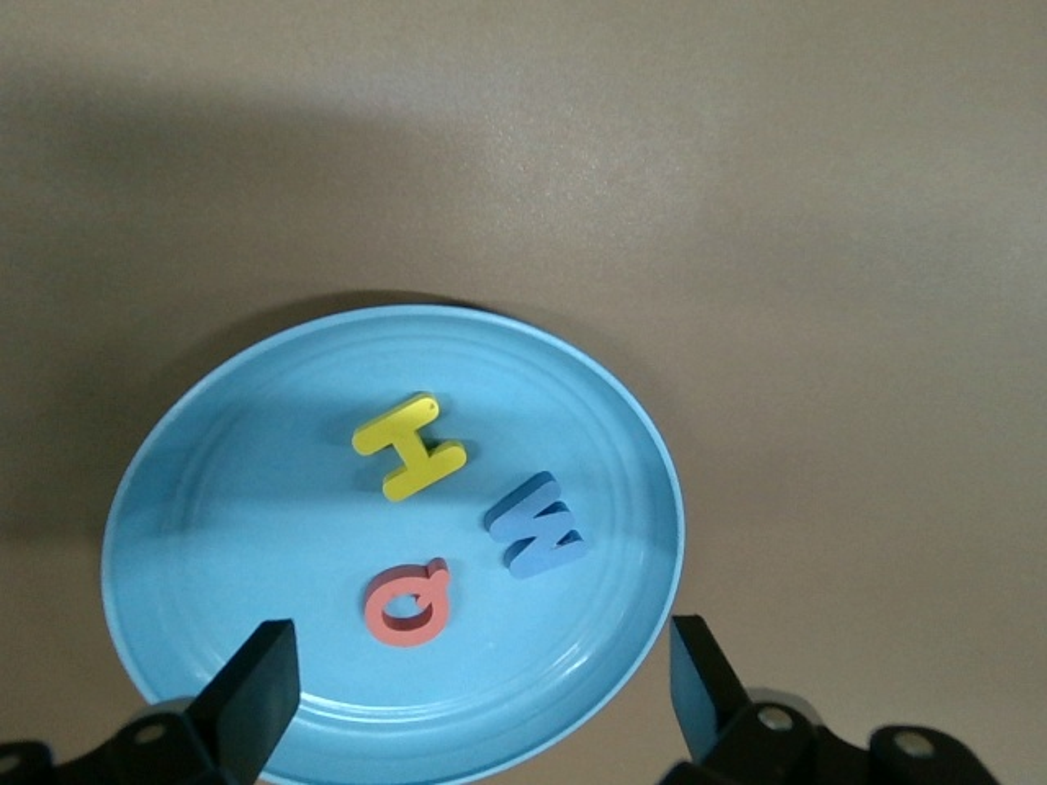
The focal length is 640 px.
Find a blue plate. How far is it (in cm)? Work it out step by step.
Location: (249, 519)
Opposite edges: (105, 545), (683, 545)
Apparent span = 683 - 105 = 578 px
True span ≈ 19.3 cm
Depth = focal length · true span / apparent span = 640 · 19.3 / 578 = 21.4 cm
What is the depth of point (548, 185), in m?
0.211
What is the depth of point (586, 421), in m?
0.234
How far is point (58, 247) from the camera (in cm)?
18.6
